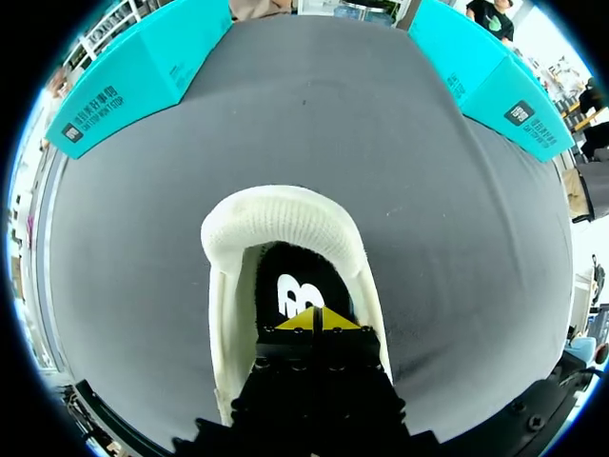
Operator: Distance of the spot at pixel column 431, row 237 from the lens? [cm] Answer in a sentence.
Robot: From the lens, the spot at pixel column 431, row 237 is about 16.9 centimetres away.
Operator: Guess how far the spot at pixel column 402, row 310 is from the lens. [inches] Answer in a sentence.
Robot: The camera is separated from the spot at pixel column 402, row 310 by 6.2 inches.
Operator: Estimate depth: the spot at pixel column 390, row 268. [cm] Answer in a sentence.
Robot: The distance between the lens and the spot at pixel column 390, row 268 is 16.2 centimetres.
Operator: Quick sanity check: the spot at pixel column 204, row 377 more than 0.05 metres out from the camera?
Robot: Yes
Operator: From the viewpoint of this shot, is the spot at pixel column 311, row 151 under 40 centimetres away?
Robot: Yes
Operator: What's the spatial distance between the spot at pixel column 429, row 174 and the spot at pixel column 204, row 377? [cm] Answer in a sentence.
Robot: Measured in 3D, the distance from the spot at pixel column 429, row 174 to the spot at pixel column 204, row 377 is 30.7 centimetres.
